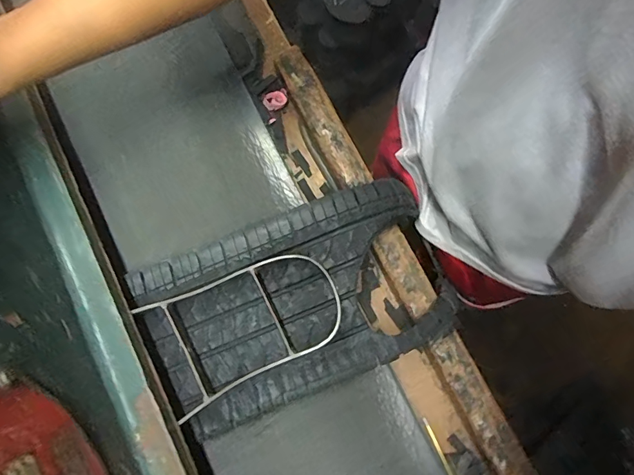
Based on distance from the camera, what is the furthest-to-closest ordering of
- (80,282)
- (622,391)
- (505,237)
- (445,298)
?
(622,391) > (445,298) > (505,237) > (80,282)

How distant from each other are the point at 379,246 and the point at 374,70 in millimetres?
1109

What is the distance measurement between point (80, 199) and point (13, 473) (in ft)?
0.81

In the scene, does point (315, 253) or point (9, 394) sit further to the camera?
point (315, 253)

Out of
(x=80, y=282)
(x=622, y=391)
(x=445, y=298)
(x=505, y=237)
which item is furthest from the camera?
(x=622, y=391)

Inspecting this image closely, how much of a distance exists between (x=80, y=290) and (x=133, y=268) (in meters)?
0.07

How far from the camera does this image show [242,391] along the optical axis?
0.41 meters

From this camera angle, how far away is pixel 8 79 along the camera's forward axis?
1.009ft

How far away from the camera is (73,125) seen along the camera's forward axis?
453 millimetres

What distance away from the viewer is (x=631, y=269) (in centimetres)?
29.2

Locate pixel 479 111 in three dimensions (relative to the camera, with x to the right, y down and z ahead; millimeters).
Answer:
(124, -96, 322)

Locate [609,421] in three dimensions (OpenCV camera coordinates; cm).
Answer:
(87.8, 55.2, 127.0)

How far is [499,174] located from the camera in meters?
0.34

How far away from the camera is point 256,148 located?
1.515 feet

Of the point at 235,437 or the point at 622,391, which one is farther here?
the point at 622,391

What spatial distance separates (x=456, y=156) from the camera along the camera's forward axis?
0.38 m

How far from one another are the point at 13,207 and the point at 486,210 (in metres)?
0.40

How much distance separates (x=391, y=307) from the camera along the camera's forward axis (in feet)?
1.61

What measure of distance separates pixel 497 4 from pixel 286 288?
29.0 cm

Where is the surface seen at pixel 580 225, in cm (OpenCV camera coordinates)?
(19.6, -0.9, 31.4)

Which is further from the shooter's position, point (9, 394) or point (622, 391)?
point (622, 391)

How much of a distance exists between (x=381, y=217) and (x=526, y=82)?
0.20 meters

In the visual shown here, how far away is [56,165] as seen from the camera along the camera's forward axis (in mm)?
392
